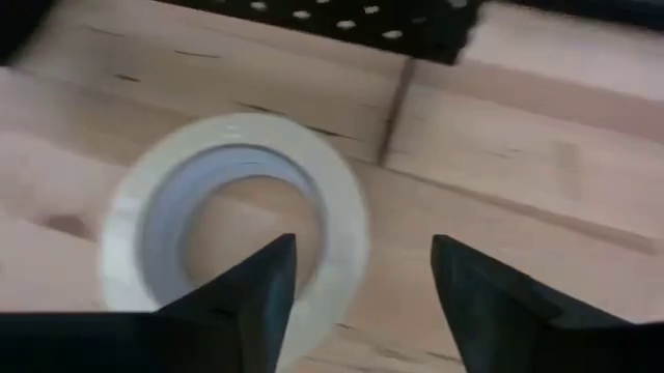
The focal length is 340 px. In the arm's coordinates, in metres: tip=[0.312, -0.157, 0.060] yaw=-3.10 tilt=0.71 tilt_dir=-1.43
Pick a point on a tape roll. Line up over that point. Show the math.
Tape roll: at (231, 148)
Where the gripper would land: (365, 257)
Offset right in the image ≈ -0.061 m
Offset up in the image ≈ 0.051 m
Image right, in the arm's axes = (cos(yaw), sin(yaw)) = (cos(-3.10), sin(-3.10)) = (-0.999, -0.042)
Image up, in the arm's axes = (-sin(yaw), cos(yaw)) = (0.042, -0.999)
Move = offset right × image right + offset up × image up = -0.061 × (-0.999, -0.042) + 0.051 × (0.042, -0.999) = (0.063, -0.048) m
Goal = tip + move = (0.312, -0.157) + (0.063, -0.048) = (0.375, -0.205) m
Length of the move = √(0.063² + (-0.048)²) = 0.079 m
Lined up to begin with (within 0.02 m)? 0.079 ≥ 0.02, so no
